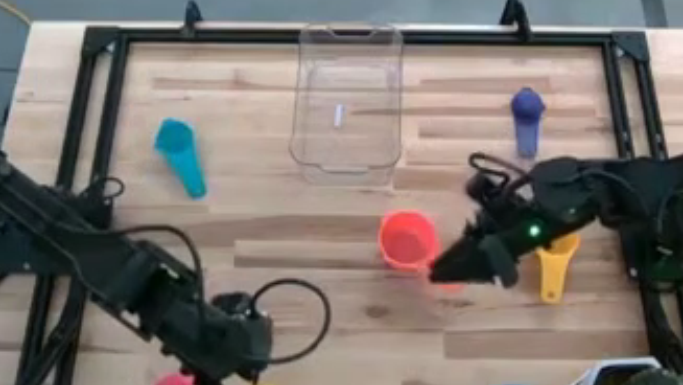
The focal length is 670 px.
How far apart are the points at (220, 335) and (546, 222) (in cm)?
38.7
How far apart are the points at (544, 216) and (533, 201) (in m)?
0.024
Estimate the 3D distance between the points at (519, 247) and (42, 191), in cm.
52.1
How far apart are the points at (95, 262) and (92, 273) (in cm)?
1.0
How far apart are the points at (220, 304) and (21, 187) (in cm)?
28.5
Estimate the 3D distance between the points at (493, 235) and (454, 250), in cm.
12.7
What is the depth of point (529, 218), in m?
0.778
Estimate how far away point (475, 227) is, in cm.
84.3
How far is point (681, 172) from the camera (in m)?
0.739
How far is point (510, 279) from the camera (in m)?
0.718
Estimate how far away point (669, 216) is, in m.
0.911
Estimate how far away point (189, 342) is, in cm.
64.6
